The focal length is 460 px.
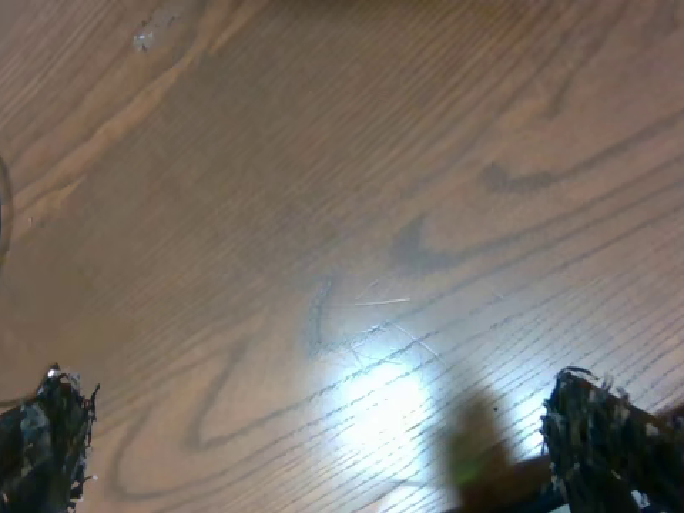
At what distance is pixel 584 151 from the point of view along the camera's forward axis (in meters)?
0.298

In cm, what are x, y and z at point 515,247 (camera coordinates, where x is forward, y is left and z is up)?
(31.4, -11.3, 0.6)

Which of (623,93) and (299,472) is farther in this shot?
(299,472)

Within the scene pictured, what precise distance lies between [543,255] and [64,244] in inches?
14.30

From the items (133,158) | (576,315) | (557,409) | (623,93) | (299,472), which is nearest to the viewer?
(557,409)

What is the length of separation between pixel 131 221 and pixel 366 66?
0.211 m

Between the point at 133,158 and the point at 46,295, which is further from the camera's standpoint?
the point at 46,295

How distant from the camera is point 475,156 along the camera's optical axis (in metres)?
0.308

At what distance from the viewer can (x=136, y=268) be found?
357 mm

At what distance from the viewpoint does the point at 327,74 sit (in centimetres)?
31.3

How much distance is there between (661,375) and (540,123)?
0.592 feet

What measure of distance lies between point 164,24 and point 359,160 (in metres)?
0.173

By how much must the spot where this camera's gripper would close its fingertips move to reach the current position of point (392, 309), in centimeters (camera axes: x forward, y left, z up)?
(23.8, -4.3, -0.3)

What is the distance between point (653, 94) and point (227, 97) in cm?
27.0

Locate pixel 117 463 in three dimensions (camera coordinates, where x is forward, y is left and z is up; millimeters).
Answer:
(390, 197, -183)

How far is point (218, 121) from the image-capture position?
32.8 centimetres

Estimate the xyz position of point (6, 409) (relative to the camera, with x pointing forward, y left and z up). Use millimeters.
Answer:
(400, 310, -142)

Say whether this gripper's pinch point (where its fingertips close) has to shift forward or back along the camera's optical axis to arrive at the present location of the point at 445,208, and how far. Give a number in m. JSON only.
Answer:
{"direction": "forward", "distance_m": 0.221}

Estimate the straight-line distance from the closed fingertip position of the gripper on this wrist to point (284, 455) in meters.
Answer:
0.299

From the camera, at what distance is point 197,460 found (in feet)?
1.239

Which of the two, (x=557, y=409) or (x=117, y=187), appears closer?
(x=557, y=409)

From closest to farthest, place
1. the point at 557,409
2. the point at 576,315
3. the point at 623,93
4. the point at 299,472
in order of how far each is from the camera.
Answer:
the point at 557,409 → the point at 623,93 → the point at 576,315 → the point at 299,472

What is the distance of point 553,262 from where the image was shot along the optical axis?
312mm

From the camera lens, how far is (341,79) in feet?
1.022

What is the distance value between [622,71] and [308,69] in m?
0.193

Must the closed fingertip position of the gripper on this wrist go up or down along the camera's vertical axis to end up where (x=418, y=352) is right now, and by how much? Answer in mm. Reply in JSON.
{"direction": "down", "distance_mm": 34}

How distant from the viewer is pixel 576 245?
12.12 inches
